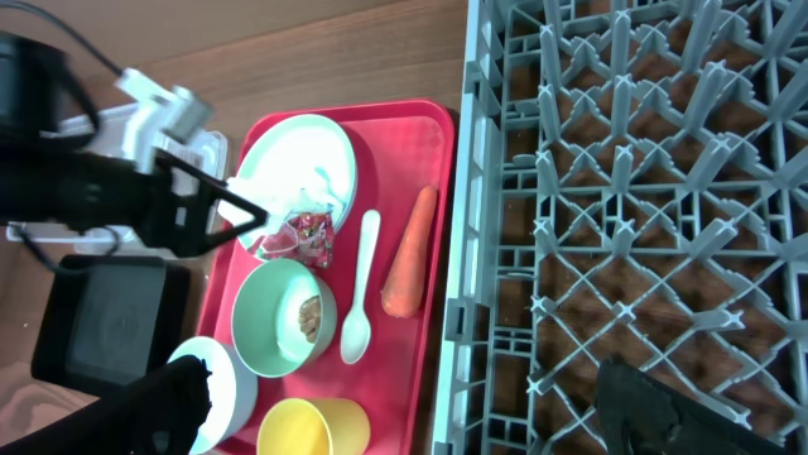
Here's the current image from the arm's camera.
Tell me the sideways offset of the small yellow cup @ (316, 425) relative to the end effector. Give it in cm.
Just about 7.6 cm left.

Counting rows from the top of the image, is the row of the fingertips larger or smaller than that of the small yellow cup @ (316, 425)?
The row number is smaller for the fingertips.

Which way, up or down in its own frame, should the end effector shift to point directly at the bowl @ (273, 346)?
Go down.

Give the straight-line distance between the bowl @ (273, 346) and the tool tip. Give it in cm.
The gap is 39.2 cm.

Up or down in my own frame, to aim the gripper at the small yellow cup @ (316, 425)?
Move the gripper down.

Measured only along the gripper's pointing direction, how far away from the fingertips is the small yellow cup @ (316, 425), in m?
That'd be 0.186 m.

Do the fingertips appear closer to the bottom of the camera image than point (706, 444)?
No.

